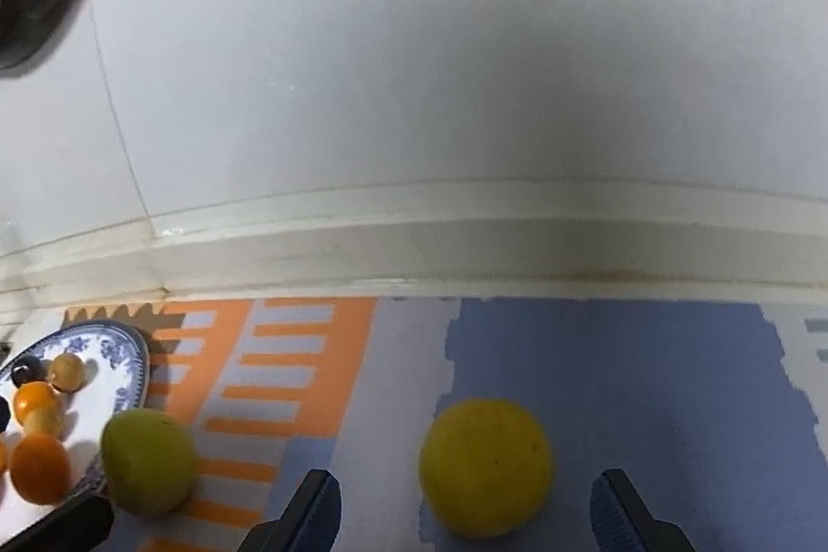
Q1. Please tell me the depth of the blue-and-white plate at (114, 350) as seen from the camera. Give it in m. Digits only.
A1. 0.262

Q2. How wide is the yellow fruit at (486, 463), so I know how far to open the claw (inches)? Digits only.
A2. 1.8

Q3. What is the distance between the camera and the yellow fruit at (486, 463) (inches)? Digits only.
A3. 6.0

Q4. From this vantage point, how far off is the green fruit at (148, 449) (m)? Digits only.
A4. 0.165

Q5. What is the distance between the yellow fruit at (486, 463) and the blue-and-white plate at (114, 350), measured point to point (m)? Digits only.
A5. 0.269

